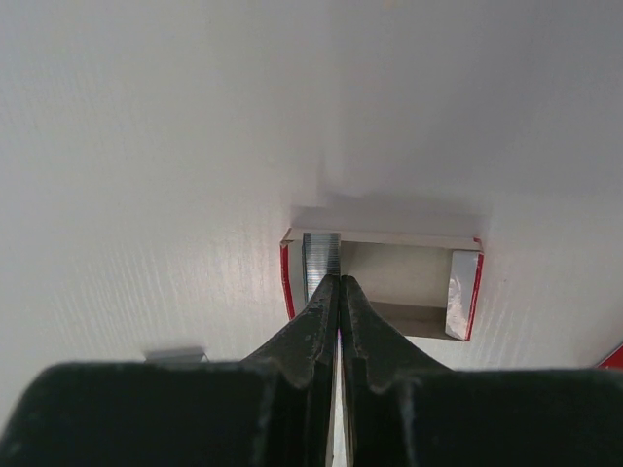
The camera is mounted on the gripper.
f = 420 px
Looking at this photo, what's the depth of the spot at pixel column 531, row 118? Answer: It's about 4.6 in away.
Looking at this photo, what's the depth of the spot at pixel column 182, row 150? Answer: It's about 5.9 in away.
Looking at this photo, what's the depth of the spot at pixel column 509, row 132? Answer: It's about 4.7 in away.
